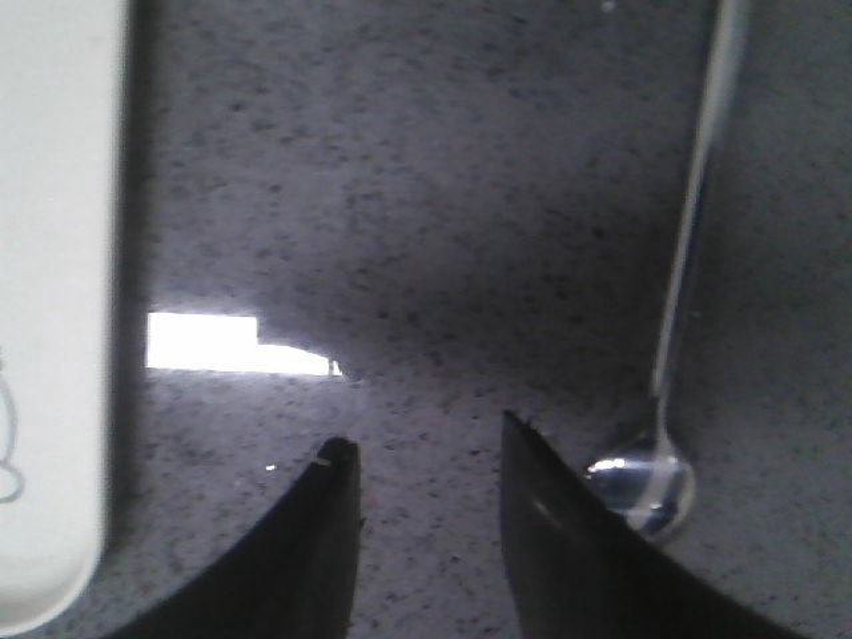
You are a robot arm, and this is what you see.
- Splitting the photo into two halves along a vertical line through the gripper, is the spoon near <643, 479> missing from the left or right part?
A: right B: left
- B: left
- If the robot shifts sideways to the camera's right, does it go away from or toward the spoon near <643, 479>?
A: toward B: away from
- A: toward
